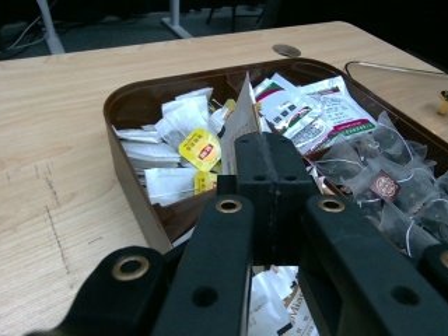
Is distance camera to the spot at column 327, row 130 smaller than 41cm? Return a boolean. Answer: true
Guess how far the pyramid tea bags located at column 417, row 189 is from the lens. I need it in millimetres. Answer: ~219mm
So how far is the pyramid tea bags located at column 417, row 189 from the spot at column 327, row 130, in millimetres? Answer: ~90mm
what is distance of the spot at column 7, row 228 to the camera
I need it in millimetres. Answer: ~226mm
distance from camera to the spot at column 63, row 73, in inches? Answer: ~14.9in
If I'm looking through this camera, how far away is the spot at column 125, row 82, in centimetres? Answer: ~38.2cm
